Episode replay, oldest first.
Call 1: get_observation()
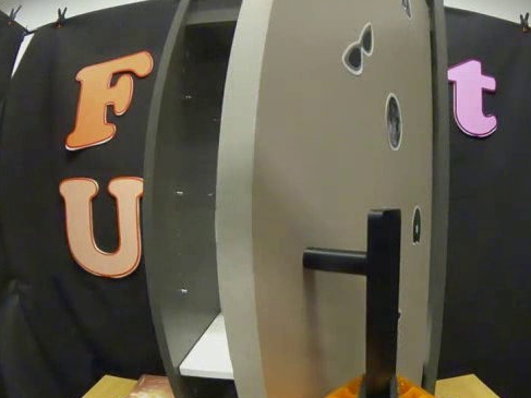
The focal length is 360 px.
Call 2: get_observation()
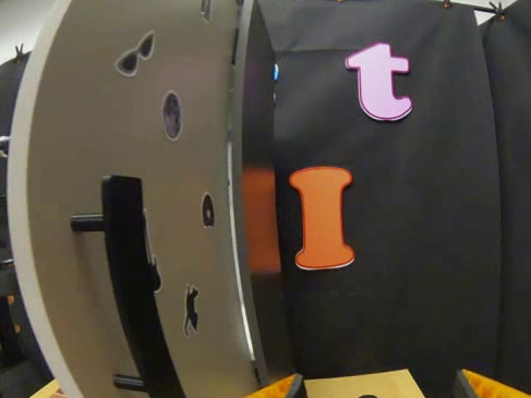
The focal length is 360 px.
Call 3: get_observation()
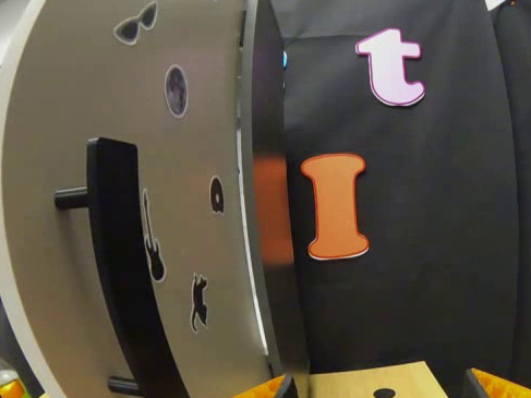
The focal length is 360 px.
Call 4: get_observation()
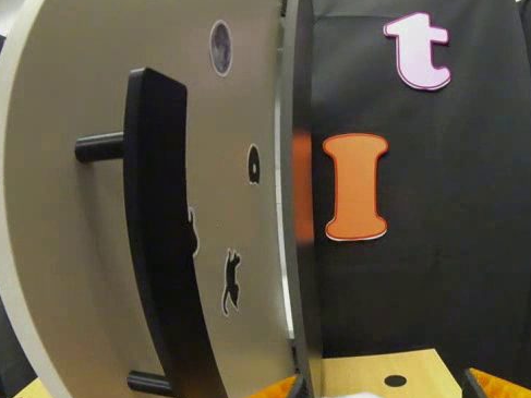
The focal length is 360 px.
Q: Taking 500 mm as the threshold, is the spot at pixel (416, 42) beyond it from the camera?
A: yes
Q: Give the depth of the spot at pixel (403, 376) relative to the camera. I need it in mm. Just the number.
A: 594
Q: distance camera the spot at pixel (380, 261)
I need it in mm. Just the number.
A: 711
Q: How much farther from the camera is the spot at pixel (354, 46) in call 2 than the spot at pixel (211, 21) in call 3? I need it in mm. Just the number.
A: 474
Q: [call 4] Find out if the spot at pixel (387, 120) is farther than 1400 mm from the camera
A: no
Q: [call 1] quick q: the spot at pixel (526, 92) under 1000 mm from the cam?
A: yes
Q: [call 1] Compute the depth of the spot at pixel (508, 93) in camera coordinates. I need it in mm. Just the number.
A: 665
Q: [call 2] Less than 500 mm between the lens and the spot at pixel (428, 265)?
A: no
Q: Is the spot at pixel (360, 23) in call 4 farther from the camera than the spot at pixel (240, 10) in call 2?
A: yes
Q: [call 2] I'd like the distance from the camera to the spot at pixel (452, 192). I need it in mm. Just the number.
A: 715
